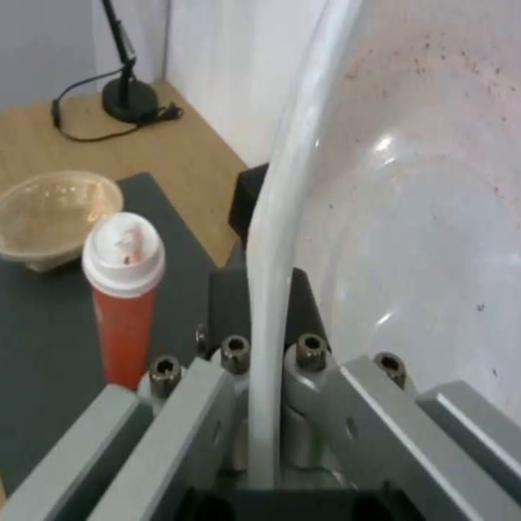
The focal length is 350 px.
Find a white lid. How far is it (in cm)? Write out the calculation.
Pixel: (124, 248)
Edge pixels: (82, 255), (164, 255)
Apparent size = 164 - 82 = 82 px
Physical size ≈ 8.6 cm
Depth = focal length · physical size / apparent size = 350 · 8.6 / 82 = 36.7 cm
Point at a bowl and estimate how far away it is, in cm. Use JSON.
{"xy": [37, 225], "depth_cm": 59.4}
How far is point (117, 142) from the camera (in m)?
0.817
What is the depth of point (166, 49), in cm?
104.8
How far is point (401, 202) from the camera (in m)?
0.172
